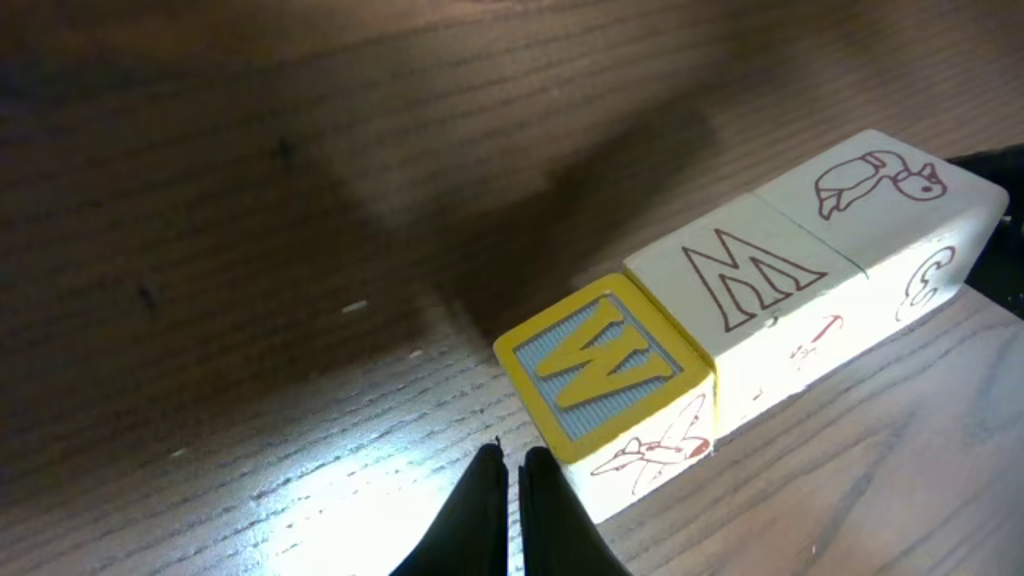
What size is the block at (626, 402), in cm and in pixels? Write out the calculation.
Physical span: about 3.7 cm
Endpoints: (564, 300), (671, 477)
Span in pixels = sqrt((671 - 564)^2 + (477 - 300)^2) = 207 px
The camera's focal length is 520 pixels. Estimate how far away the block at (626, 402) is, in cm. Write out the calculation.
Depth = focal length * physical span / span in pixels = 520 * 3.7 / 207 = 9.3 cm
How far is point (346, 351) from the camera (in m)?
0.11
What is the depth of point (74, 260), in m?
0.09
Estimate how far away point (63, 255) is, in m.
0.09
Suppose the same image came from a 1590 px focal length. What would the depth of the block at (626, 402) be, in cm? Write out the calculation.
Depth = focal length * physical span / span in pixels = 1590 * 3.7 / 207 = 28.4 cm
